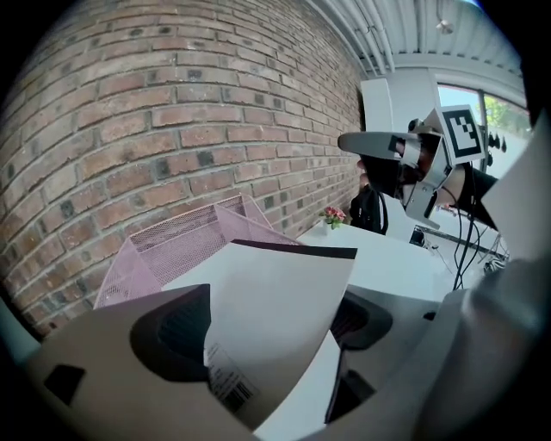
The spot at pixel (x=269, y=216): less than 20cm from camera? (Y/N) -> N.
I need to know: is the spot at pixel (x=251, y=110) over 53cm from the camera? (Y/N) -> N.
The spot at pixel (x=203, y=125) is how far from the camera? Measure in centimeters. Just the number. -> 25.6
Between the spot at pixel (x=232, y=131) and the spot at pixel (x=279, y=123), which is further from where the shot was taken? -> spot at pixel (x=279, y=123)
